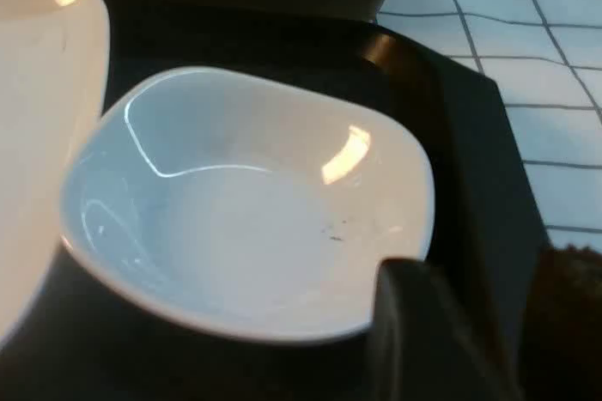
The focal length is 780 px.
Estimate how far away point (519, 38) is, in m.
0.435
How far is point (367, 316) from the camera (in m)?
0.243
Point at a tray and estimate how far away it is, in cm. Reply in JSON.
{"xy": [93, 351], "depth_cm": 25.9}
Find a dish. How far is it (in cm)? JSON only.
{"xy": [249, 186], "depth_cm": 32.2}
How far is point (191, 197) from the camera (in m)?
0.315
